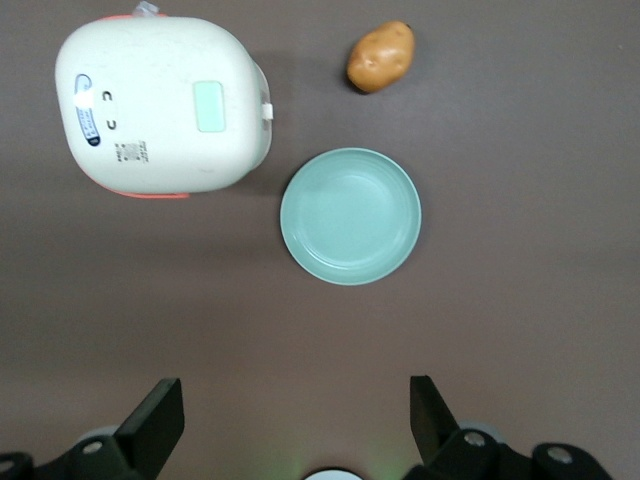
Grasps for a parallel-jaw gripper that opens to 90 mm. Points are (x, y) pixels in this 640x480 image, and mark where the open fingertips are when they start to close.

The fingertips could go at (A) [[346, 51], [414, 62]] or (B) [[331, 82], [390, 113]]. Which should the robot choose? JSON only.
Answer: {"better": "A", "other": "slips"}

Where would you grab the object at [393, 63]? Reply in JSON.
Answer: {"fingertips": [[361, 30], [400, 89]]}

